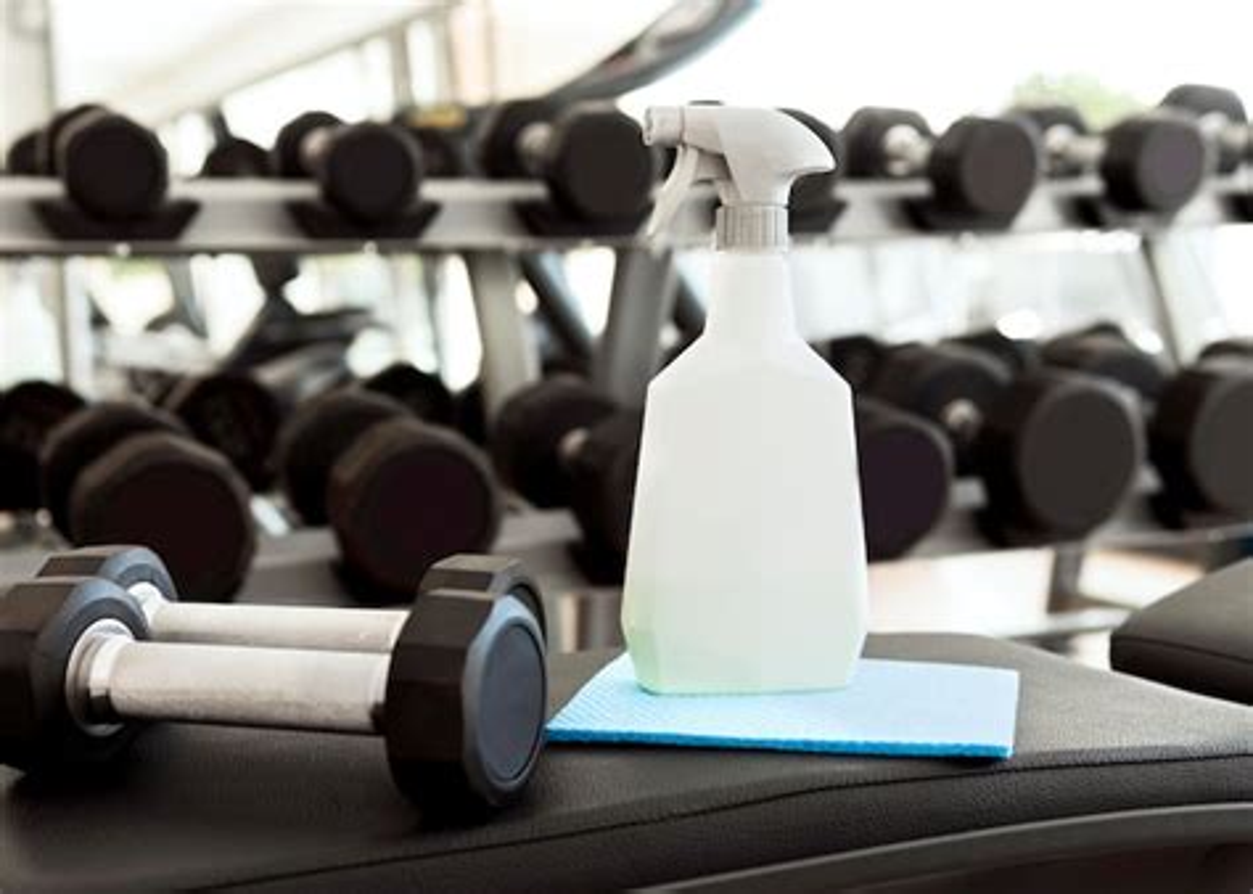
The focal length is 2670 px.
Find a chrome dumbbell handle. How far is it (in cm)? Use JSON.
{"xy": [223, 683], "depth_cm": 106.8}
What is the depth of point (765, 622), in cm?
118.5
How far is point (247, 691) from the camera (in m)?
1.065
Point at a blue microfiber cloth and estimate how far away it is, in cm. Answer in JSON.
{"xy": [807, 715], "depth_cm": 115.5}
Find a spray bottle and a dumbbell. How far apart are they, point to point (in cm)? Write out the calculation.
Spray bottle: pixel (746, 445), depth ~ 117.7 cm
Dumbbell: pixel (1021, 435), depth ~ 252.3 cm
Gap across the image ~ 32.0 cm
Depth gap = 252.3 - 117.7 = 134.6 cm
Straight-line distance = sqrt(gap across the image**2 + depth gap**2) = sqrt(32.0**2 + 134.6**2) = 138.4 cm
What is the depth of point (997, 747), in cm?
109.6
